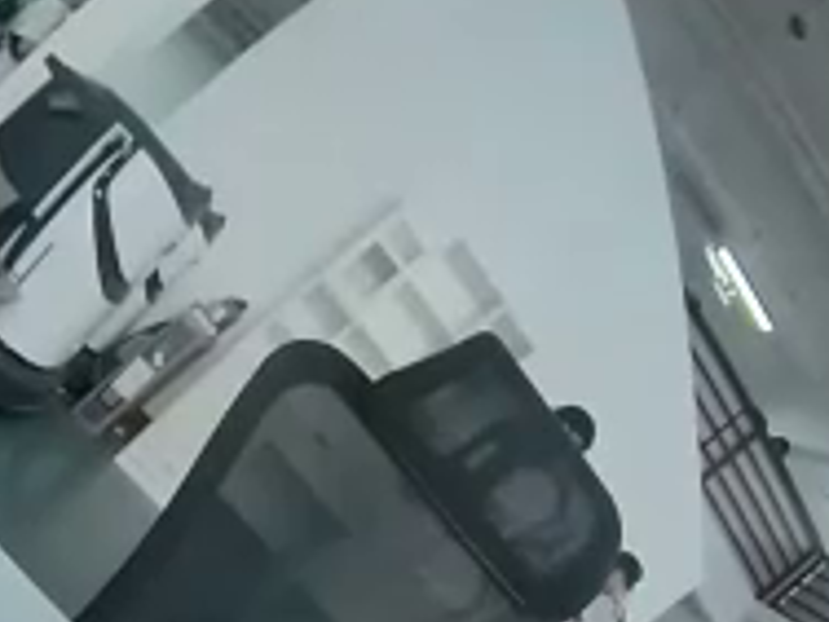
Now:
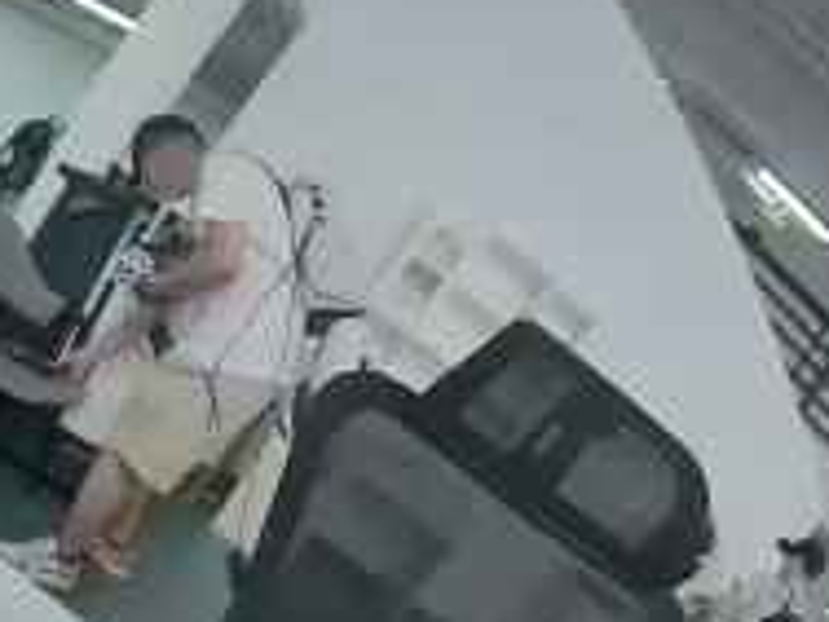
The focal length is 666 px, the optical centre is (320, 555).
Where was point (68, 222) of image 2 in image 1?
[42, 117]
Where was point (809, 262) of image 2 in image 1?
[742, 346]
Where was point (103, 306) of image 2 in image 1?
[57, 212]
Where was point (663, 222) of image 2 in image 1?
[620, 273]
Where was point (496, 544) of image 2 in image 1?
[396, 541]
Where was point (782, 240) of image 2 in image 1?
[724, 319]
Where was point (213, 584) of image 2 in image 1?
[111, 523]
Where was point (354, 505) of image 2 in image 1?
[262, 471]
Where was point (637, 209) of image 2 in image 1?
[598, 254]
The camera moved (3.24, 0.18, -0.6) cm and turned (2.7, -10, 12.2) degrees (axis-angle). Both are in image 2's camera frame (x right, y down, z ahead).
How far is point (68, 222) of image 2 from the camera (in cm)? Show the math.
In image 1: (42, 117)
Lens distortion: too large to triangulate
Depth ≈ 206.2 cm
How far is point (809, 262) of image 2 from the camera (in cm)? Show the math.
In image 1: (742, 346)
Lens distortion: too large to triangulate
Depth ≈ 522.7 cm
